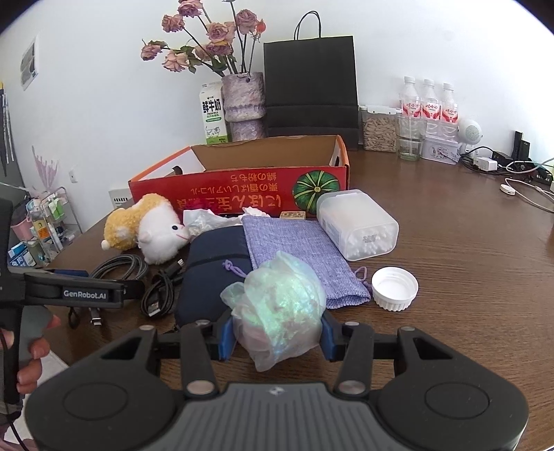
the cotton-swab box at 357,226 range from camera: 9.4 in
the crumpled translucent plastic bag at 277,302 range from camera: 4.6 in
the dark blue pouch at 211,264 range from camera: 8.8 in
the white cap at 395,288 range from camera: 7.9 in
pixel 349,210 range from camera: 10.2 in
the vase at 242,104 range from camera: 25.6 in
